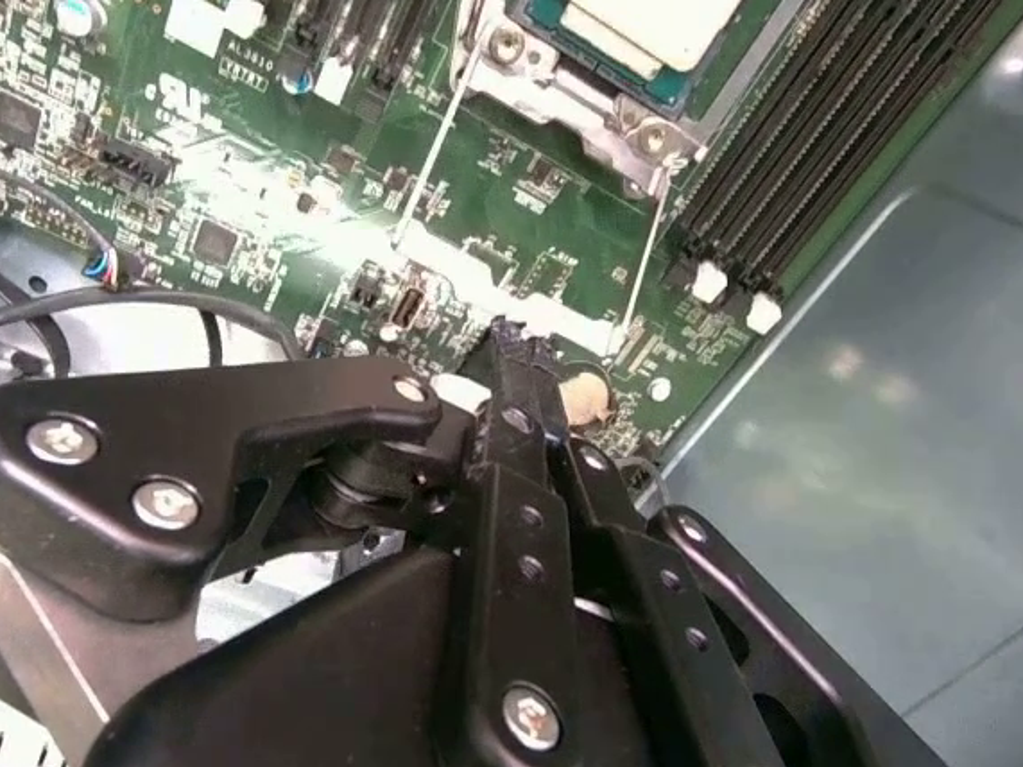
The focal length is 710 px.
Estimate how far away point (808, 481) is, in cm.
18.7
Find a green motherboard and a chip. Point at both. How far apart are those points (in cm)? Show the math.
Green motherboard: at (257, 189), depth ~ 20.1 cm
Chip: at (17, 120), depth ~ 19.0 cm
Offset across the image ~ 6.4 cm
Depth offset = 20.1 - 19.0 = 1.1 cm
Straight-line distance = sqrt(offset across the image**2 + depth offset**2) = sqrt(6.4**2 + 1.1**2) = 6.5 cm
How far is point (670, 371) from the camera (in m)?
0.234
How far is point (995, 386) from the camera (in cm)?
14.9
